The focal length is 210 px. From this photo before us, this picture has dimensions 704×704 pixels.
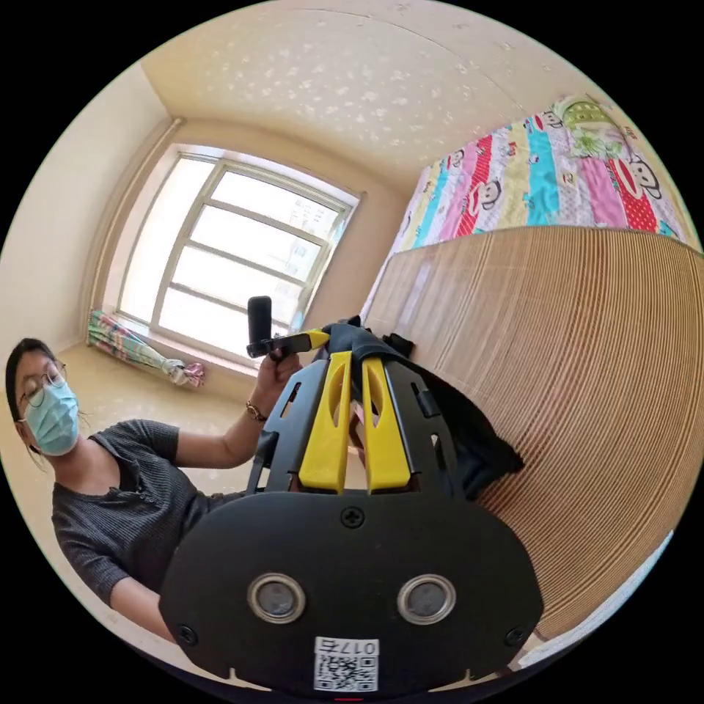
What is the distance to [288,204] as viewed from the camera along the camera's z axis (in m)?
1.605

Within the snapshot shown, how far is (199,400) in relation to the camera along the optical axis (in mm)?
1598

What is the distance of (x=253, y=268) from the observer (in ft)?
5.569

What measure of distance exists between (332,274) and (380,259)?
460 mm

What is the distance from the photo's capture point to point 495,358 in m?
0.483

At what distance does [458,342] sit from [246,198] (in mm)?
2203

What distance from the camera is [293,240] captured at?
1739 mm

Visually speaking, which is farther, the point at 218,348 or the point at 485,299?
the point at 218,348

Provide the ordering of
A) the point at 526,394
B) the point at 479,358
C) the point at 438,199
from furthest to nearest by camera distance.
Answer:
the point at 438,199
the point at 479,358
the point at 526,394

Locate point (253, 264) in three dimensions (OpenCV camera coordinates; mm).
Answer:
(-947, -890, 1688)

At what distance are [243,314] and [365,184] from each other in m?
1.695

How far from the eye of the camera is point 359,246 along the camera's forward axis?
1.670m

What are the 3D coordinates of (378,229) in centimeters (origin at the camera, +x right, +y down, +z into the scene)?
(22.6, -117.5, 164.6)

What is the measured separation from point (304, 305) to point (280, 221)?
2.875 ft

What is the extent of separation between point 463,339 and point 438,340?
11.6 cm

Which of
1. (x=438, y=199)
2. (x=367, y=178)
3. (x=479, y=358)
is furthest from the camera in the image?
(x=367, y=178)

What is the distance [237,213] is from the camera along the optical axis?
4.868ft

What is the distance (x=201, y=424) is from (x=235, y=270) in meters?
1.421

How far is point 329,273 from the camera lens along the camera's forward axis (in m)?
1.701

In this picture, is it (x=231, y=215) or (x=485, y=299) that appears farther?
(x=231, y=215)

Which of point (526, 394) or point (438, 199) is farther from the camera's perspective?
point (438, 199)

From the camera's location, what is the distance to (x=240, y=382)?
186.2 cm

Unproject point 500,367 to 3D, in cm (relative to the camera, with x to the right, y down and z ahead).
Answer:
(38.8, 2.1, 46.3)
